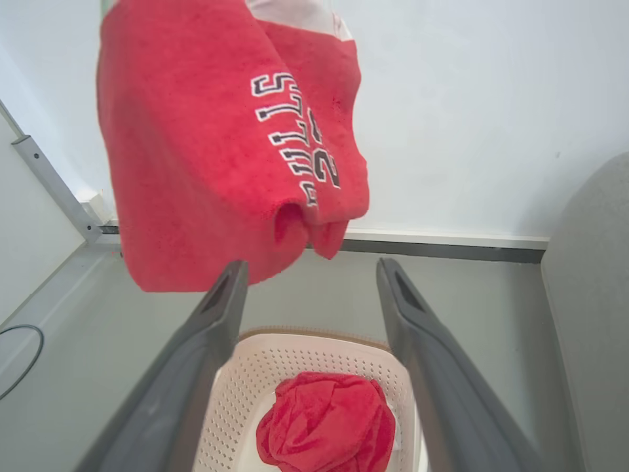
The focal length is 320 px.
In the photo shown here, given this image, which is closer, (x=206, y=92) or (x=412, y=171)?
(x=206, y=92)

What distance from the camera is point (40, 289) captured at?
747 mm

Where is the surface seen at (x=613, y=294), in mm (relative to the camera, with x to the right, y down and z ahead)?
(310, 60, 313)

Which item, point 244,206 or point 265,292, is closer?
point 244,206

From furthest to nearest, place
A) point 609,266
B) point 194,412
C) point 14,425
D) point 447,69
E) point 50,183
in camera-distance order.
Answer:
point 50,183
point 14,425
point 447,69
point 609,266
point 194,412

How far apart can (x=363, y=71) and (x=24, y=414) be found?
2.899 feet

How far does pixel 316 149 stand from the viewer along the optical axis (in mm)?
146

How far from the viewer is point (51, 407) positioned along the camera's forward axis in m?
0.594

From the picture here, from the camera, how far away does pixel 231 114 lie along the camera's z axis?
0.414 feet

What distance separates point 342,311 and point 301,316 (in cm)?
8.3

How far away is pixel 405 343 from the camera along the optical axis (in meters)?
0.080

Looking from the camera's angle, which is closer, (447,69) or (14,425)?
(447,69)

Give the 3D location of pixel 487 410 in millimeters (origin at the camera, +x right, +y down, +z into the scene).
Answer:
(32, 32, 58)

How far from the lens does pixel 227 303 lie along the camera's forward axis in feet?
0.294

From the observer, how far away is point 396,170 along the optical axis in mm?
603

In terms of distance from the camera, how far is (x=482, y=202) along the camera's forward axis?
0.599 metres

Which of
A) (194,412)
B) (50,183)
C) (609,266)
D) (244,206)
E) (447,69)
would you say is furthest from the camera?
(50,183)

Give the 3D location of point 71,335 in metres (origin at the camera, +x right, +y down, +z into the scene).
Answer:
(-0.554, 0.226, 0.719)

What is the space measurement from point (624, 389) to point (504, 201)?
0.380 metres

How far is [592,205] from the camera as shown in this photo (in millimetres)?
385

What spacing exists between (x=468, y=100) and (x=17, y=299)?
1001 millimetres

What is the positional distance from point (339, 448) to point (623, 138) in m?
0.612

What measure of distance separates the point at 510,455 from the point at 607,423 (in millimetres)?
377
